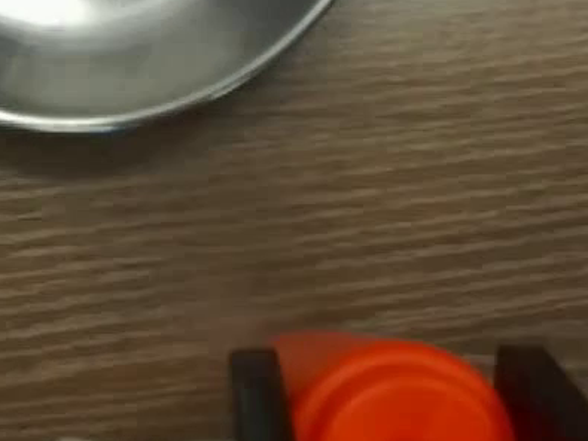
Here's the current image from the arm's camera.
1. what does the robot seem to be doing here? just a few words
grasping or placing an orange-red object
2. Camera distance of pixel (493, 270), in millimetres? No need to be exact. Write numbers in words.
Two hundred sixty-nine millimetres.
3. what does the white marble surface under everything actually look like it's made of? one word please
wood
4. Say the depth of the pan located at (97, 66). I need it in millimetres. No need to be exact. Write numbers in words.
Two hundred forty-one millimetres.
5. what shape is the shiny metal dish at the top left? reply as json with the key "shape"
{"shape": "round"}
